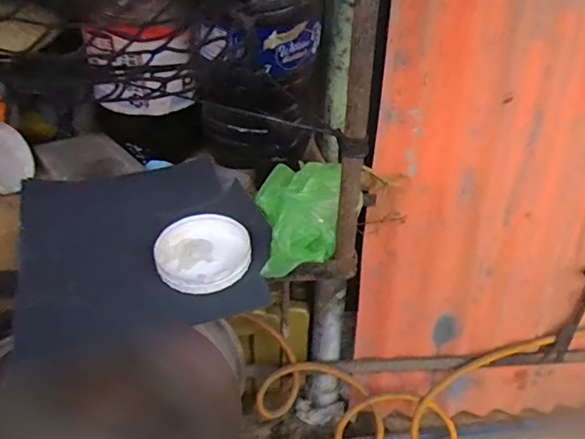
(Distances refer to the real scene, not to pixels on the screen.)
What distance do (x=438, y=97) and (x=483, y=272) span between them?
0.37m

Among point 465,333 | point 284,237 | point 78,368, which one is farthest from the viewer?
point 465,333

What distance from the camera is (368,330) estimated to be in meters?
1.00

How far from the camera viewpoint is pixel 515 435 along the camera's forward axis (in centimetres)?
107.3

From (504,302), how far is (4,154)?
0.91 meters

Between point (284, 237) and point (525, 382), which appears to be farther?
point (525, 382)

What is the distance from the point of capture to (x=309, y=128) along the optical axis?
32.83 inches

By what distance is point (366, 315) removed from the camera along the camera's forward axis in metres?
0.98

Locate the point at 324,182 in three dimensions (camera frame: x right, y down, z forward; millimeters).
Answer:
(36, -41, 565)

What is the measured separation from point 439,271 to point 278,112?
45.2 cm

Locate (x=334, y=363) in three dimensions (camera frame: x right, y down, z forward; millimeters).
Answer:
(86, 291, 1024)

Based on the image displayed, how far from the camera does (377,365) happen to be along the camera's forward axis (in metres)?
1.03

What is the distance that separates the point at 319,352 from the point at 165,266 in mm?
564

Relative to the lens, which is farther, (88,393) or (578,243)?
(578,243)

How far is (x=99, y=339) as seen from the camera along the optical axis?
73.2 centimetres

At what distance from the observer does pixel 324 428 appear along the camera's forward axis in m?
1.04

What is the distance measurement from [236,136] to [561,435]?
36.56 inches

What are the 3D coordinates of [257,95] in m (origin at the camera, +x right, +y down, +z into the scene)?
(-0.051, -0.182, 0.743)

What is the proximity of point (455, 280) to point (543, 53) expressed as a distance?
439mm

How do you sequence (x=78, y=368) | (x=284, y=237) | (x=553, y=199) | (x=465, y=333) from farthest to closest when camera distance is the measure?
1. (x=465, y=333)
2. (x=553, y=199)
3. (x=78, y=368)
4. (x=284, y=237)

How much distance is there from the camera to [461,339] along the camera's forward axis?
103.8cm

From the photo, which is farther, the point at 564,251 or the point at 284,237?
the point at 564,251

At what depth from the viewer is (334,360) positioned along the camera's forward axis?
40.12 inches
